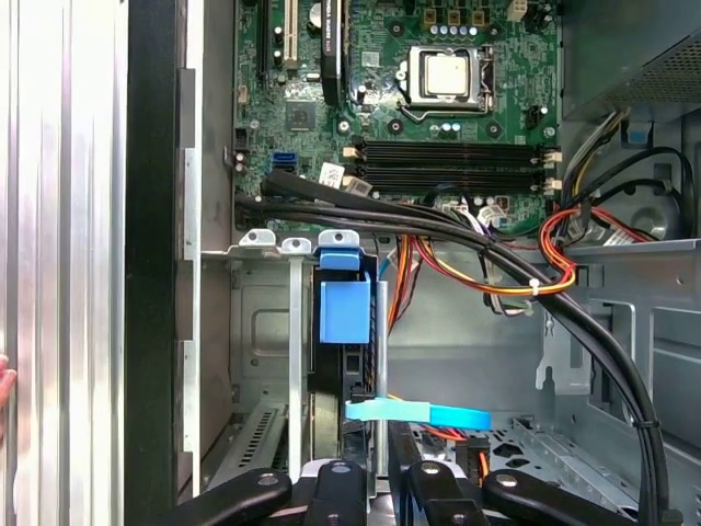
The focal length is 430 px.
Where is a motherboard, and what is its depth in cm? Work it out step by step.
Location: (383, 99)
Edges: (234, 116), (556, 116)
Apparent size = 556 - 234 = 322 px
Physical size: about 24.6 cm
Depth = focal length * physical size / apparent size = 430 * 24.6 / 322 = 32.9 cm
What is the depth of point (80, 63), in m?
0.334
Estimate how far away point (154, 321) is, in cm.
16.3
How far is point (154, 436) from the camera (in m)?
0.164
